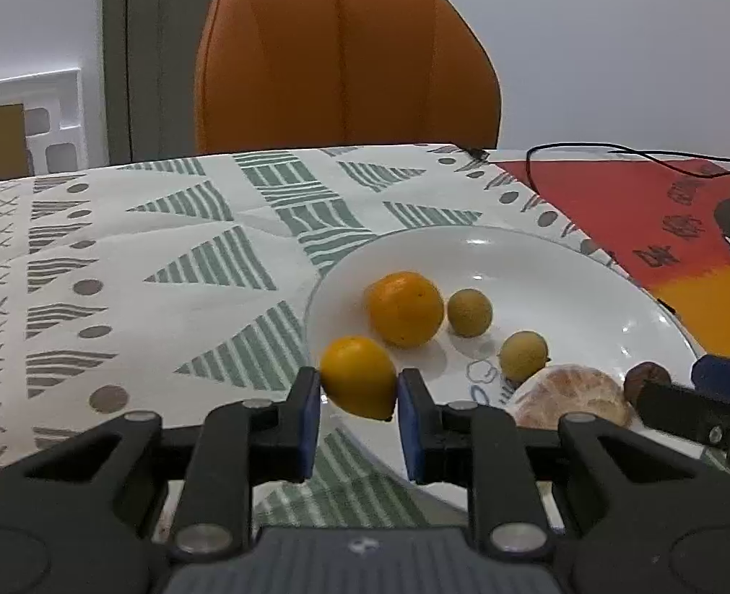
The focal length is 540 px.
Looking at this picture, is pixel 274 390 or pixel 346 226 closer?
pixel 274 390

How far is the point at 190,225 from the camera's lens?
0.355 metres

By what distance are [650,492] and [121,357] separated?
242 mm

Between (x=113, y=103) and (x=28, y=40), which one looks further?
(x=113, y=103)

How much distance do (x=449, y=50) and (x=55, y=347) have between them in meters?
0.702

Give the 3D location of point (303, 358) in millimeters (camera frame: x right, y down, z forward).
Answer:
(-31, 31, 270)

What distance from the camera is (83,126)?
4.595 ft

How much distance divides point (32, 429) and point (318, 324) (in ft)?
0.467

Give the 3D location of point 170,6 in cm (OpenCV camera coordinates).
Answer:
(-56.4, -82.8, 131.3)

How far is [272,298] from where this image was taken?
1.000 feet

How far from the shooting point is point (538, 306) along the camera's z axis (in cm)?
31.2

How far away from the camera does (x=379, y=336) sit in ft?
0.911

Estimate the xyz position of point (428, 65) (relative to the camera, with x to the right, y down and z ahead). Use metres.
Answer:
(0.097, -0.348, 0.756)

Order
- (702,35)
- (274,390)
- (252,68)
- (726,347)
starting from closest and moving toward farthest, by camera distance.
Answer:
1. (274,390)
2. (726,347)
3. (252,68)
4. (702,35)

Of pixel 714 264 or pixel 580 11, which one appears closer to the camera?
pixel 714 264

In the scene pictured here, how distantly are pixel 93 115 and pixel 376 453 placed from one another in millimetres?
1578

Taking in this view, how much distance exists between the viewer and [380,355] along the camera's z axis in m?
0.150

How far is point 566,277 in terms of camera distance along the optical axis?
1.026 ft

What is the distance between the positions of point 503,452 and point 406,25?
0.772m

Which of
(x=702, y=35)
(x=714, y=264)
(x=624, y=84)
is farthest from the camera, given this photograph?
(x=624, y=84)

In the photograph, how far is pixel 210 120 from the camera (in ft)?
1.900

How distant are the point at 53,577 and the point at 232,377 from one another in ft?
0.675

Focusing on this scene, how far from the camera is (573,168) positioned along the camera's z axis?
22.00 inches
